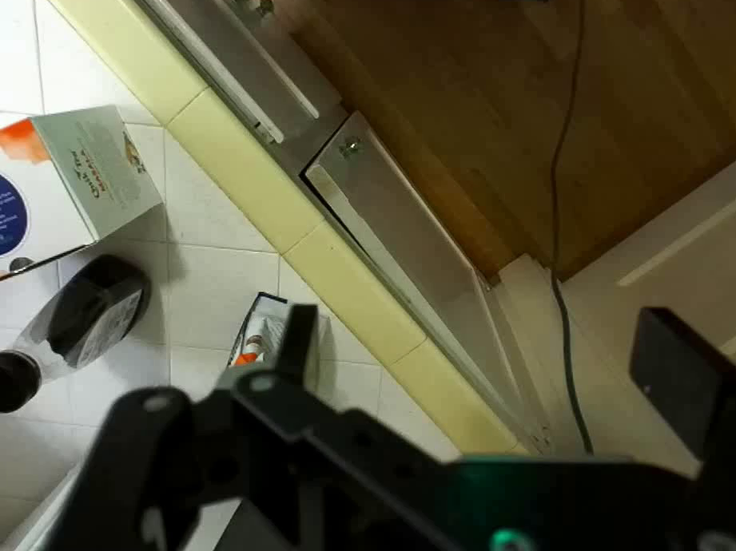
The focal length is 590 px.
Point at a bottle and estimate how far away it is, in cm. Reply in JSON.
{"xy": [93, 312], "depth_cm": 48.2}
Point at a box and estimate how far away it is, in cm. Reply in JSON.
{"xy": [29, 192], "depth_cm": 41.4}
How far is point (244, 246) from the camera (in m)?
0.558
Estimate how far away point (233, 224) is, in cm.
55.1
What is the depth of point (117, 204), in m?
0.466
